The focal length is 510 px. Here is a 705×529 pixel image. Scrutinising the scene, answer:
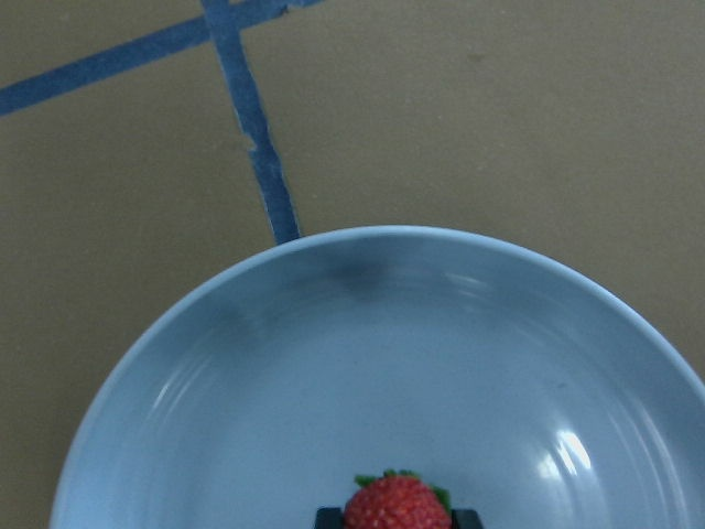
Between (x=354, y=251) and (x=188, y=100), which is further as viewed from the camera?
(x=188, y=100)

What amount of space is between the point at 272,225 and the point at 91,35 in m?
0.093

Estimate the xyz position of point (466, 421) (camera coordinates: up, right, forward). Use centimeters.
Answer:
(-5.0, 3.5, 16.0)

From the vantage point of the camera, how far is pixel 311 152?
0.172 metres

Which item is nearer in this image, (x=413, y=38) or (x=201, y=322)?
(x=201, y=322)

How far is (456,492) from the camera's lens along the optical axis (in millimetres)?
160

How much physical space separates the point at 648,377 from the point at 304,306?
10.2 cm

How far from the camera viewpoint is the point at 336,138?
171mm

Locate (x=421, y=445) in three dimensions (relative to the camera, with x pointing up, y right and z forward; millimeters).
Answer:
(-58, 21, 161)

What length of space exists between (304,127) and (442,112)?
0.046 m

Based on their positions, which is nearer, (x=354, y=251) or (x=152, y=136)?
(x=354, y=251)

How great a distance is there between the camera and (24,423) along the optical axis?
174mm

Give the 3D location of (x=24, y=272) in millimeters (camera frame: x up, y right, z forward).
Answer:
(-3, -114, 176)

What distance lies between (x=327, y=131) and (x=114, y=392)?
0.343 ft

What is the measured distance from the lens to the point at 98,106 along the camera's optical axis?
0.177m

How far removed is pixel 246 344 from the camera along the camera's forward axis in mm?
160

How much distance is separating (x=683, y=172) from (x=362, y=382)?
0.123m

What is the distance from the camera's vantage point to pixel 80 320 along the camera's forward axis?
0.571ft

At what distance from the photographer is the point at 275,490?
163mm

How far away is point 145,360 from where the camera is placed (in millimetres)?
148

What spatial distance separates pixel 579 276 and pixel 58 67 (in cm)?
18.5
